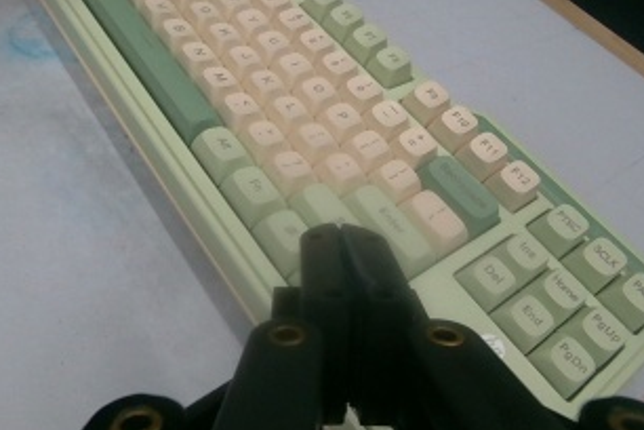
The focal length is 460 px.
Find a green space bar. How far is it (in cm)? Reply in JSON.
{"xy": [177, 95], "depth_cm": 19.1}
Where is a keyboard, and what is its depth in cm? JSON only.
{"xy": [297, 133], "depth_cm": 19.2}
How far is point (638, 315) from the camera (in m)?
0.171
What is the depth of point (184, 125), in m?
0.186
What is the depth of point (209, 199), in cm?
17.3
